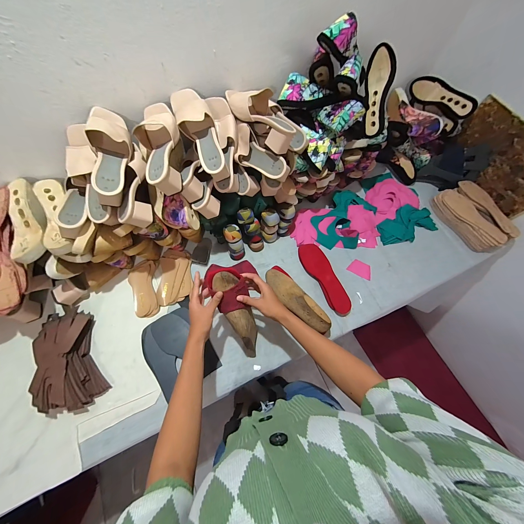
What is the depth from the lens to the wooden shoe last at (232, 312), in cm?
56.7
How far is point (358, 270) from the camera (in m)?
0.771
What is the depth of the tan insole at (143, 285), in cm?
69.6
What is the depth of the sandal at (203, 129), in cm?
56.7
